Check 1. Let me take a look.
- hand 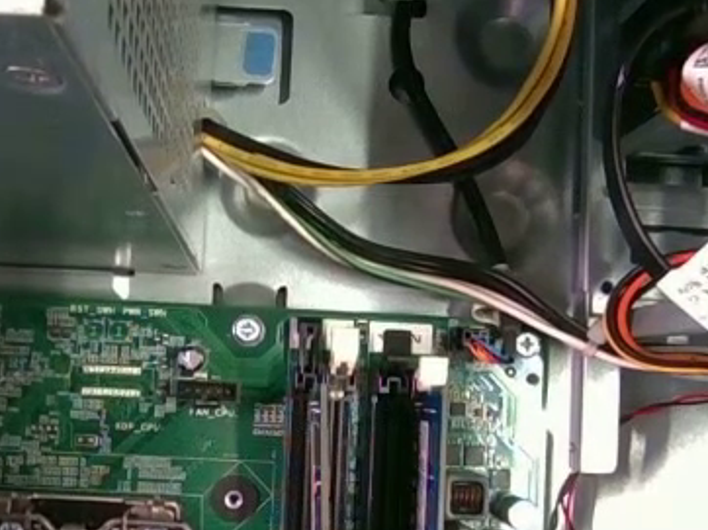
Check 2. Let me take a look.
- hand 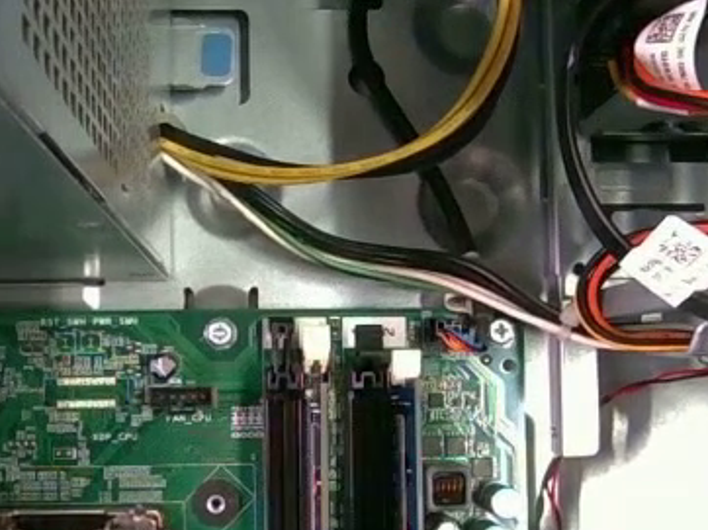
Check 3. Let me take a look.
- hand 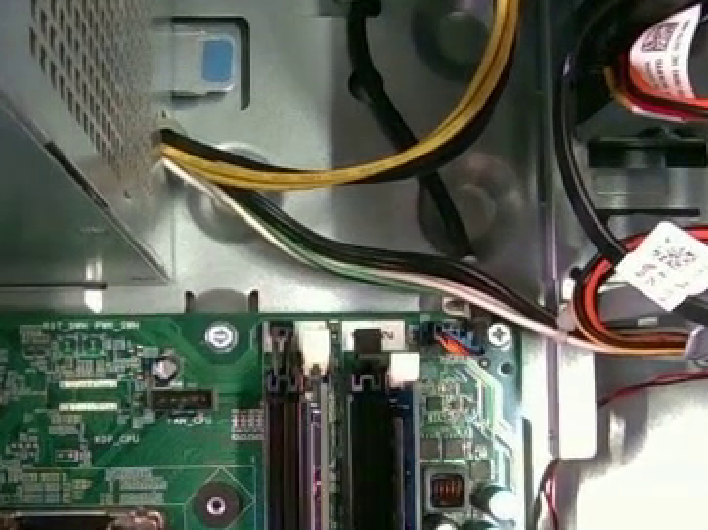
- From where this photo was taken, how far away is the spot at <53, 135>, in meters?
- 0.089 meters
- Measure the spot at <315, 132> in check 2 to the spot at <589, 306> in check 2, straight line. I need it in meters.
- 0.086 meters
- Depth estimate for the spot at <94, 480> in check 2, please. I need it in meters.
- 0.187 meters
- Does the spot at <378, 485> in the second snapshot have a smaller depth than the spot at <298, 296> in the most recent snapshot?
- yep
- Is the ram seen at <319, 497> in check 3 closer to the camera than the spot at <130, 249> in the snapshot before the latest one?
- nope
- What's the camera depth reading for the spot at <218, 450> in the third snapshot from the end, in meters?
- 0.193 meters
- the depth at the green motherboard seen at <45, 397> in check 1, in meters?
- 0.190 meters
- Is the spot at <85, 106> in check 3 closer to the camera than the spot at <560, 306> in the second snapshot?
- yep
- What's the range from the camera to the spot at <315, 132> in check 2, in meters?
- 0.219 meters
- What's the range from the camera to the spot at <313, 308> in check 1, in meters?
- 0.210 meters
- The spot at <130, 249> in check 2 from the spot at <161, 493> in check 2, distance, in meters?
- 0.070 meters
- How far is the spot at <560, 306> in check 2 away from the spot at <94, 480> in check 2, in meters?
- 0.129 meters
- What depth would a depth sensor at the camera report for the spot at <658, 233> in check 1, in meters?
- 0.221 meters
